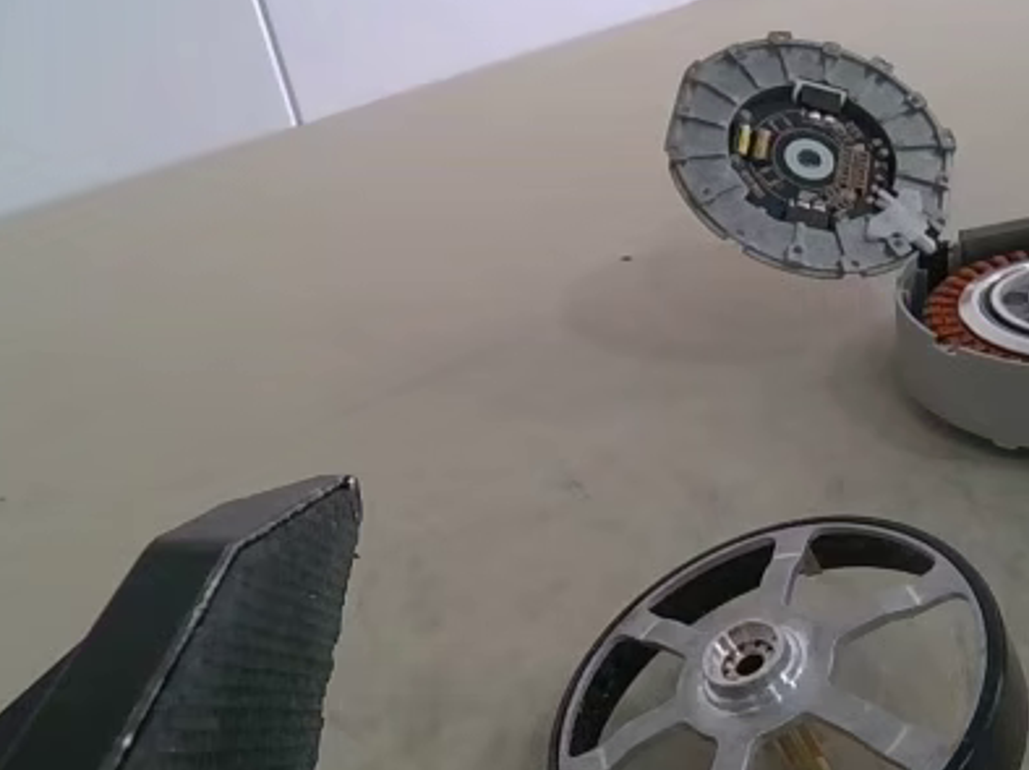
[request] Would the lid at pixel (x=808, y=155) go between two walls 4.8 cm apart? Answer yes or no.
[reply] No.
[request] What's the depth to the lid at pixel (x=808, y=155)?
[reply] ~12.0 in.
